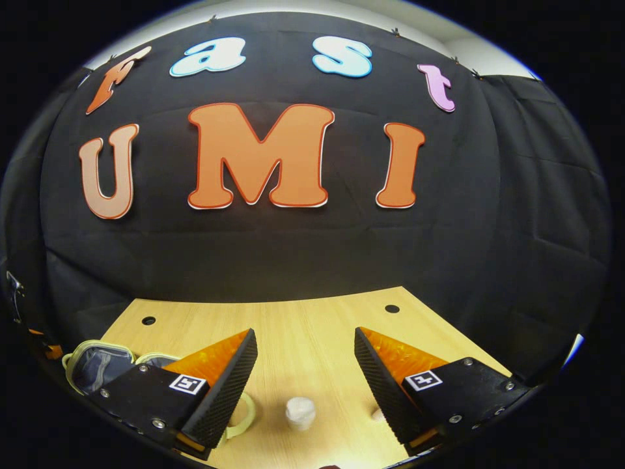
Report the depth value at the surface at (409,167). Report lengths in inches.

22.7 in

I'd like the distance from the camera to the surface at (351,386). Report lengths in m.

0.351 m

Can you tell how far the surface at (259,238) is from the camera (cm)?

55.9 cm

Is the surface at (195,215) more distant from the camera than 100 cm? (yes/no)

No

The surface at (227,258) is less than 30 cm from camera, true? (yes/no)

No

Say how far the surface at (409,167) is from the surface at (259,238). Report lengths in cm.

51.4 cm

